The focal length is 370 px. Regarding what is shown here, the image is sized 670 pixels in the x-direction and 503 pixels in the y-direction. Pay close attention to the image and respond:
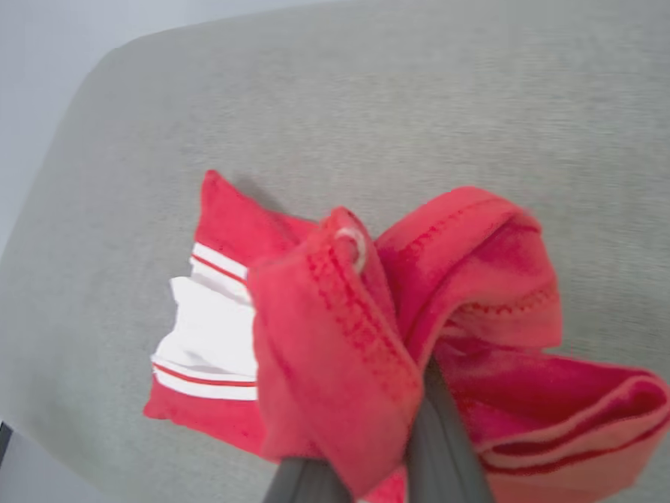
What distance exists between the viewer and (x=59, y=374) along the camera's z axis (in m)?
0.365

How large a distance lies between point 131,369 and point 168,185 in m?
0.167

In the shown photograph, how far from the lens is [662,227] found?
17.9cm

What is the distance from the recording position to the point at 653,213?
0.183 metres

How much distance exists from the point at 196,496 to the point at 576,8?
0.442 metres

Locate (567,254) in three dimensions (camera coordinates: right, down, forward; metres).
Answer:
(0.132, 0.002, 0.197)

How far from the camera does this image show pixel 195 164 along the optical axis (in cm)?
36.0

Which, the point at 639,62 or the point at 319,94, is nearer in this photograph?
the point at 639,62

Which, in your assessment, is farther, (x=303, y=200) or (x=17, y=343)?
(x=17, y=343)

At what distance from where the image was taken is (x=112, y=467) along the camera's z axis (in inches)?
12.25

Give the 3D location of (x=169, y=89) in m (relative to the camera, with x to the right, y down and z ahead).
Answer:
(-0.185, -0.182, 0.431)

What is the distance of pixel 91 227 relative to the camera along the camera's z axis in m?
0.405

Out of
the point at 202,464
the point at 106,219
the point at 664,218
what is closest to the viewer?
the point at 664,218

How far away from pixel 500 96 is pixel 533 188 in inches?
3.00

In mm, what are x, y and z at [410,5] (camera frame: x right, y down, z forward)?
(66, -217, 315)

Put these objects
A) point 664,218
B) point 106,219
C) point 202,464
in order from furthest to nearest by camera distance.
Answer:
point 106,219
point 202,464
point 664,218

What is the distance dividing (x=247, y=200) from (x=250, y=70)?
16.8 centimetres

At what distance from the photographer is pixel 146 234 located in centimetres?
35.9

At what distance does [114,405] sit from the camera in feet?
1.058

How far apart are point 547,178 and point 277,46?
29.2cm

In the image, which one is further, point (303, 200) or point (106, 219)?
point (106, 219)

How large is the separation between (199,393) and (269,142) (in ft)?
0.664

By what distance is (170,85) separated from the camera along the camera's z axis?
433mm
